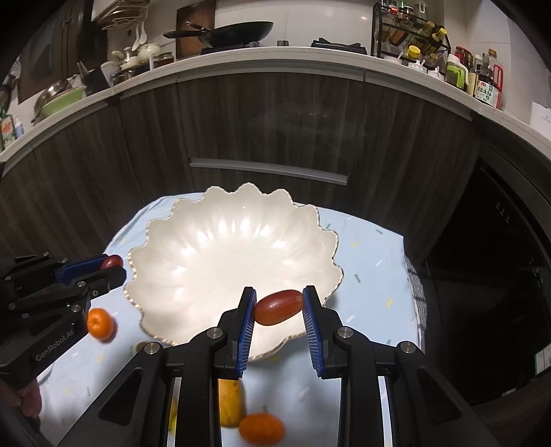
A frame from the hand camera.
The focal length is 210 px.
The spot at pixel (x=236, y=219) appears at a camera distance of 36cm.
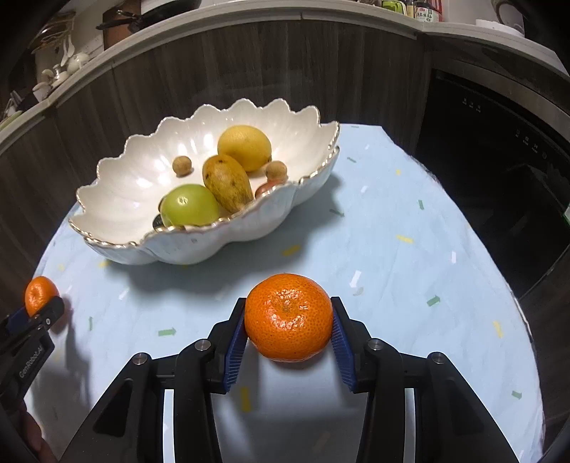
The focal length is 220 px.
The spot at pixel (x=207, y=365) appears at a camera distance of 7cm.
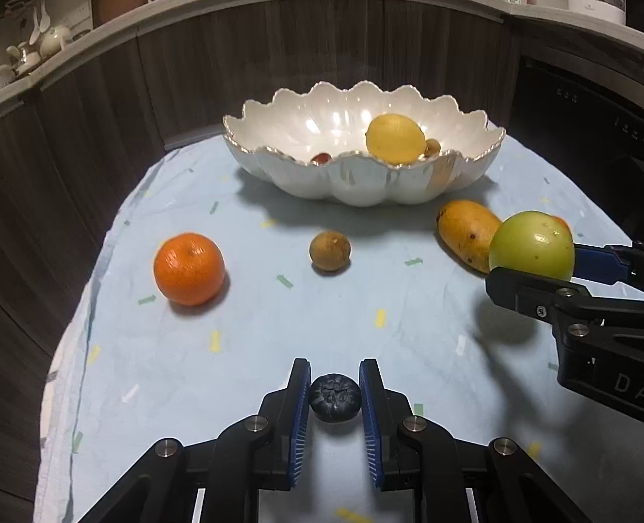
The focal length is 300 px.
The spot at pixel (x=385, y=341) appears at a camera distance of 15cm.
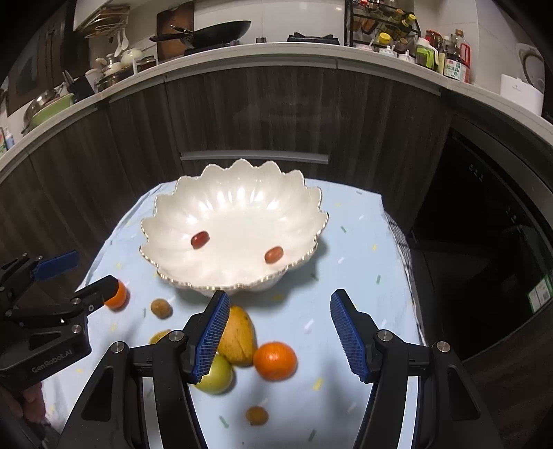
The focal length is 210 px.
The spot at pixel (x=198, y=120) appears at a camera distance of 64cm.
